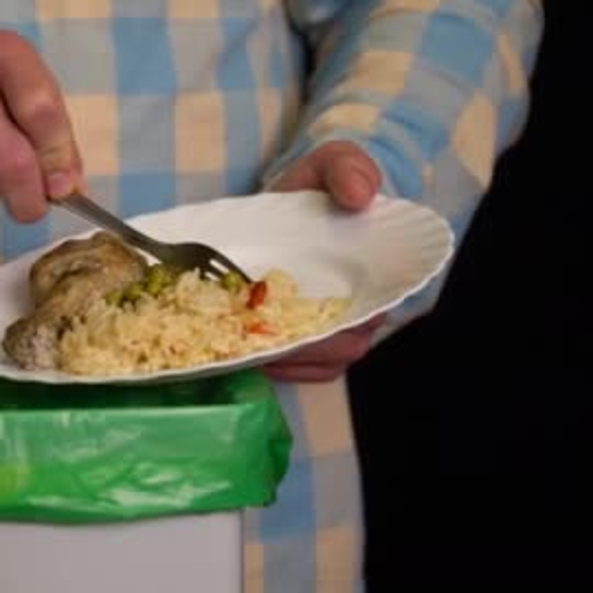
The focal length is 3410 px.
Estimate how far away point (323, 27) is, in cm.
193.1
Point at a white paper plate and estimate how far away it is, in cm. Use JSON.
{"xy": [255, 244], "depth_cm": 172.4}
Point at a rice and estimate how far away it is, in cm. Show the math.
Location: (192, 326)
Opposite edges: (58, 348), (345, 301)
Size in the image = √((345 − 58)² + (348 − 301)²) = 291 px
True size ≈ 13.4 cm
Depth = focal length × true size / size in the image = 3410 × 13.4 / 291 = 157.0 cm
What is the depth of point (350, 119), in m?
1.789
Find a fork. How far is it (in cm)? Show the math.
Location: (152, 244)
Opposite edges: (56, 200), (251, 282)
Size in the image = √((251 − 56)² + (282 − 200)²) = 212 px
True size ≈ 10.3 cm
Depth = focal length × true size / size in the image = 3410 × 10.3 / 212 = 165.7 cm
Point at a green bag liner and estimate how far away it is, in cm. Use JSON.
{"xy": [14, 444], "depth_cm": 144.1}
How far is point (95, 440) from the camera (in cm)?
144.4
